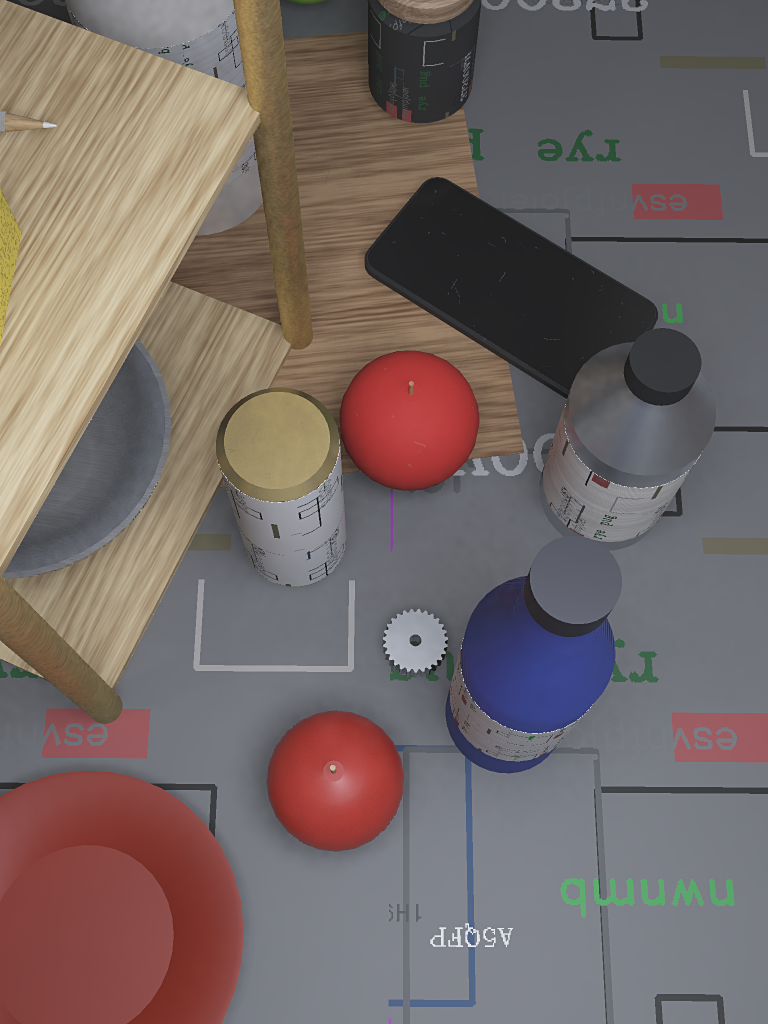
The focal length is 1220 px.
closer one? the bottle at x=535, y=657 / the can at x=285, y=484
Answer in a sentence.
Between the bottle at x=535, y=657 and the can at x=285, y=484, the lens is nearest to the bottle.
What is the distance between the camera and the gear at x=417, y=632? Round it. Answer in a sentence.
Looking through the camera, the gear at x=417, y=632 is about 24 in away.
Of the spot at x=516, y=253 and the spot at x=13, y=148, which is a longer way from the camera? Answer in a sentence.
Between the spot at x=516, y=253 and the spot at x=13, y=148, the object deeper in the scene is the spot at x=516, y=253.
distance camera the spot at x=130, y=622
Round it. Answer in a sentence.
From the viewpoint of this photo, the spot at x=130, y=622 is 25 in away.
